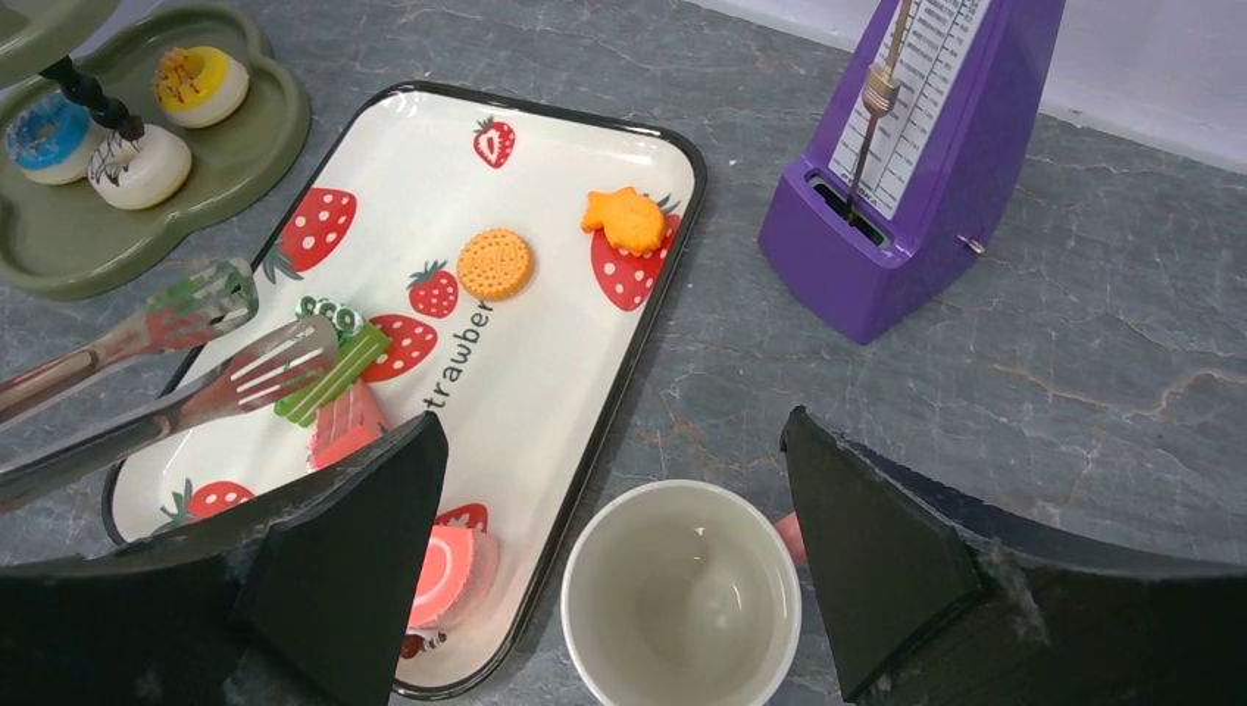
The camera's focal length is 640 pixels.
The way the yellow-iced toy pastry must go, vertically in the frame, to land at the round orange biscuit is down.
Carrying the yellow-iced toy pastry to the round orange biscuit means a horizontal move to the right in the frame.
